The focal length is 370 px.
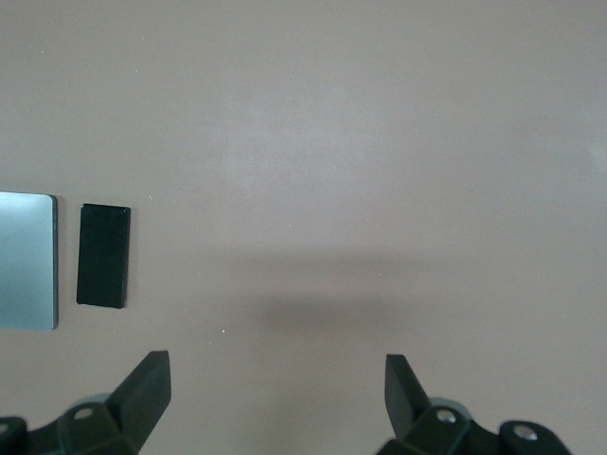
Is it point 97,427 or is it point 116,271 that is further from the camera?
point 116,271

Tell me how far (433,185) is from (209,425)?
1.708ft

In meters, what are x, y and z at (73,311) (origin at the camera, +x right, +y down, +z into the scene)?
(-0.367, 0.130, 0.575)

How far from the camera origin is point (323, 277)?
1.853 feet

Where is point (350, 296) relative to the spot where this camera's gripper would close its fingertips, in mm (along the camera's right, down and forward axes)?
(80, 44, 404)

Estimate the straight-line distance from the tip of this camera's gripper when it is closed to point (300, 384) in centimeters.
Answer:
45.9

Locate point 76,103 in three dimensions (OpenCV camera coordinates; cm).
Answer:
(-34.2, -18.7, 54.1)

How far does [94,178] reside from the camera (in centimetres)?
55.3

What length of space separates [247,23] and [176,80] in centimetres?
13.1

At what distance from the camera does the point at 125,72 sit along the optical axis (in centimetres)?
53.6

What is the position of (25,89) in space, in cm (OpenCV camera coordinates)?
(-41.7, -20.7, 54.0)

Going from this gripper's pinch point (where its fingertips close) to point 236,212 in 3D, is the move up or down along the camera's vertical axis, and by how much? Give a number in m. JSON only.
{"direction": "up", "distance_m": 0.084}

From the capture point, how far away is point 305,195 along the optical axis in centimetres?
55.2

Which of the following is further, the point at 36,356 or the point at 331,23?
the point at 36,356

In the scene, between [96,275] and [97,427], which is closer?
[97,427]

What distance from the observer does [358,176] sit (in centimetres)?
54.9

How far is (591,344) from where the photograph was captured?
57.3 centimetres

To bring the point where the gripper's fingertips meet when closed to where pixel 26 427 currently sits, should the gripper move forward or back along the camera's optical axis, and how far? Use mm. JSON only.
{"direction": "back", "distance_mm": 48}

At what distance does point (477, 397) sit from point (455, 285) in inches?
7.43

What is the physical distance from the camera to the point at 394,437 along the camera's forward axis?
1.928 ft

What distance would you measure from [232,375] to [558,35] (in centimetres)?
70.7

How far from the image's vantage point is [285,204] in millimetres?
554

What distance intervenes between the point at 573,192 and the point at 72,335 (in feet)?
2.65

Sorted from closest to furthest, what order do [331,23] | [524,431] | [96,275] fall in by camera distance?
[524,431], [331,23], [96,275]

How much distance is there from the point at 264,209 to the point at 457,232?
11.65 inches

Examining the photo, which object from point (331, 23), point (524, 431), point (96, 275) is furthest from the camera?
point (96, 275)

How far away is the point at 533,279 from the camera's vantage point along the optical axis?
56.3 centimetres
